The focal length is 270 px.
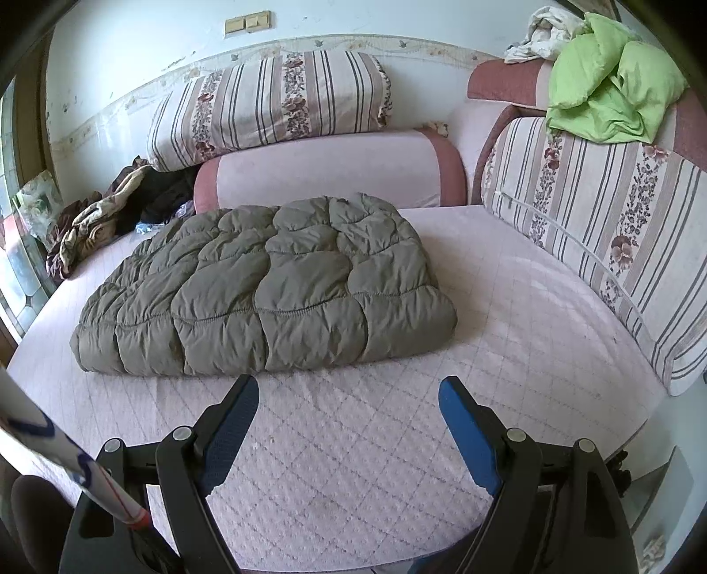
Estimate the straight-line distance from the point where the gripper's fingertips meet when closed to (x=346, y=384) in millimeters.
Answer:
153

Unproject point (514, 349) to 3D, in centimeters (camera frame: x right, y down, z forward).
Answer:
(20.6, 5.7, 29.1)

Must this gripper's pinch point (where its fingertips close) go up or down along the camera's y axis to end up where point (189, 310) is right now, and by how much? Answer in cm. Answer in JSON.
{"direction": "up", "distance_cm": 2.9}

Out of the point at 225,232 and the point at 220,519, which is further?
the point at 225,232

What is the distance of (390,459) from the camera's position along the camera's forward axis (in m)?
0.208

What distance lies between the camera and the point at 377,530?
0.517ft

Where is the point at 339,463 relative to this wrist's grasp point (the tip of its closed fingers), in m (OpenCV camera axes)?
(-0.010, 0.103, 0.077)

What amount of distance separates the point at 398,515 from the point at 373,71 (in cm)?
94.8

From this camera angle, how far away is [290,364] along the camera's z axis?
259mm

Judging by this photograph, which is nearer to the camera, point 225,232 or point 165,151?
point 225,232

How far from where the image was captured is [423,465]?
0.200 meters

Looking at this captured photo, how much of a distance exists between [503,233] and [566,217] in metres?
0.177

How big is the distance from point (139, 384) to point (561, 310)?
0.621 meters

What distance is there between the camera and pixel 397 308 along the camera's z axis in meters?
0.263

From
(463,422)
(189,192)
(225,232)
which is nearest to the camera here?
(463,422)

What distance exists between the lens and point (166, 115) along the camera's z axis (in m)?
0.550

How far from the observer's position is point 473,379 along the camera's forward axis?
0.265 metres

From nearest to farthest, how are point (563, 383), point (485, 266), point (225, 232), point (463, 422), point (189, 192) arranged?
point (463, 422)
point (563, 383)
point (225, 232)
point (485, 266)
point (189, 192)

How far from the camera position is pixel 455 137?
0.744 metres

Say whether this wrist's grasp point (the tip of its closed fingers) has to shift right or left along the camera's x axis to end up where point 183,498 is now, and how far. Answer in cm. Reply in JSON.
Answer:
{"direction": "left", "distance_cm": 4.1}

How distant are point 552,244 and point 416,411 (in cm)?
50.8

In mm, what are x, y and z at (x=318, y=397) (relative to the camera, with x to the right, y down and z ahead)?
(-32, 95, 262)

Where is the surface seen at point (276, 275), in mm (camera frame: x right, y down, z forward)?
(-77, -30, 280)

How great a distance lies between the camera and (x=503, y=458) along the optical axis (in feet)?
0.204

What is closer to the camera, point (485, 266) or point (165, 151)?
point (485, 266)

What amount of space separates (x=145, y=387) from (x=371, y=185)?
676 millimetres

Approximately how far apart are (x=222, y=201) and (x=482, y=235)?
67.4 centimetres
